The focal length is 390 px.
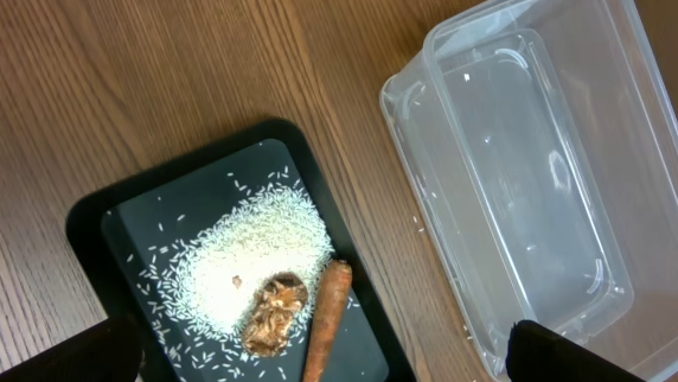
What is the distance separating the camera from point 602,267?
1.374ft

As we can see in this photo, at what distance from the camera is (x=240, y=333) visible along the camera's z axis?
32.3 cm

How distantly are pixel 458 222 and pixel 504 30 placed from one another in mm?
186

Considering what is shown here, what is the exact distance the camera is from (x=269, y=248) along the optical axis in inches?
13.07

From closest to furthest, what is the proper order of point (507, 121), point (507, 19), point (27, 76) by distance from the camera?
1. point (27, 76)
2. point (507, 19)
3. point (507, 121)

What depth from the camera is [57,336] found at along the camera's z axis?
0.289 metres

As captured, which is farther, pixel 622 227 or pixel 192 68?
pixel 622 227

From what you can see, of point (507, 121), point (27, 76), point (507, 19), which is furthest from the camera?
point (507, 121)

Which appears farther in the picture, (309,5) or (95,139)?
(309,5)

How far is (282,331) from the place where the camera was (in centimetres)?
32.1

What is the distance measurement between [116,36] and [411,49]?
0.262 metres

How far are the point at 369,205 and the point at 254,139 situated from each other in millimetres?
120

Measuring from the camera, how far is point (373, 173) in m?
0.362

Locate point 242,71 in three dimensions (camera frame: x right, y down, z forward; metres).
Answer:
(-0.084, -0.104, 0.335)

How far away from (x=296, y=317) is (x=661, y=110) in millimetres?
348

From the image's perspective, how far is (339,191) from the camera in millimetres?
352

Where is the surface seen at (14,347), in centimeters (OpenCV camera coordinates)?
(-24.9, 12.0, 28.2)

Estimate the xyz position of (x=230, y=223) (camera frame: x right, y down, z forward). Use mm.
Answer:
(-93, 28, 325)

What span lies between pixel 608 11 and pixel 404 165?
0.206 metres

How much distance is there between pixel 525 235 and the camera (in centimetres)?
39.7

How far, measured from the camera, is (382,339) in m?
0.354

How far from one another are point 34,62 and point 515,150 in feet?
1.421

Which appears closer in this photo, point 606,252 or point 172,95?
point 172,95
